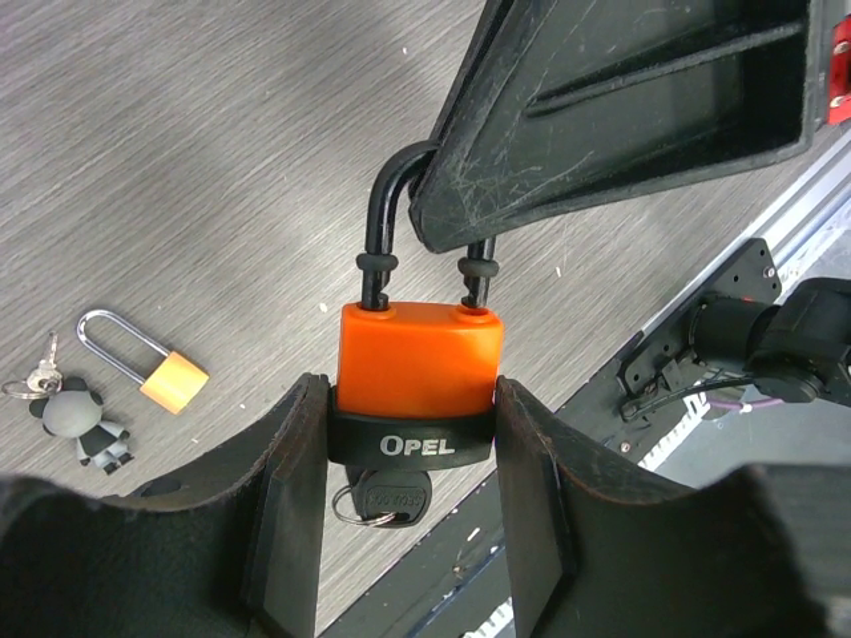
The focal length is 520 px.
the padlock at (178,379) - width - 2.6 cm
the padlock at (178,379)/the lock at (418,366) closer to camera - the lock
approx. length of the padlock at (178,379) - 7.4 cm
